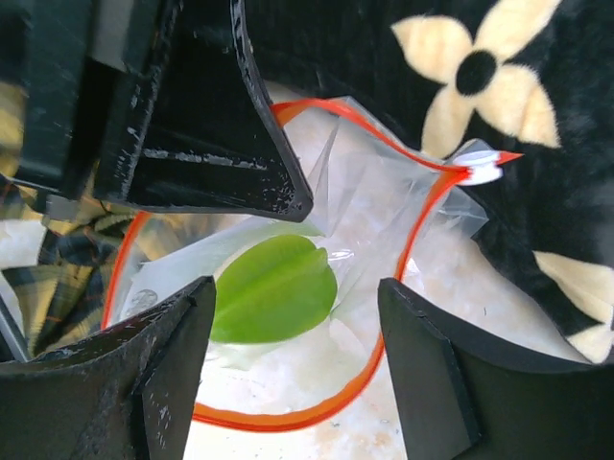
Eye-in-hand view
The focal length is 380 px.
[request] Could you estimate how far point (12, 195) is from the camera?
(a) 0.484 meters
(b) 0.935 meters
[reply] (a) 0.484 meters
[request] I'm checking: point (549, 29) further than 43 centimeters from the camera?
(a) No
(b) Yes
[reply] (a) No
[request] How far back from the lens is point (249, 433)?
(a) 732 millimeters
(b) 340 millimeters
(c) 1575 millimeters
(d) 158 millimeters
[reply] (b) 340 millimeters
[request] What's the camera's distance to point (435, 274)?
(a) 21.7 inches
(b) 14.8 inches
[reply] (b) 14.8 inches
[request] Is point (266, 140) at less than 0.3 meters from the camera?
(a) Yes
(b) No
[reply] (a) Yes
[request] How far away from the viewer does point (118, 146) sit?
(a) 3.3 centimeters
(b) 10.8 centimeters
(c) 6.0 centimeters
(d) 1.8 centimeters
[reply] (b) 10.8 centimeters
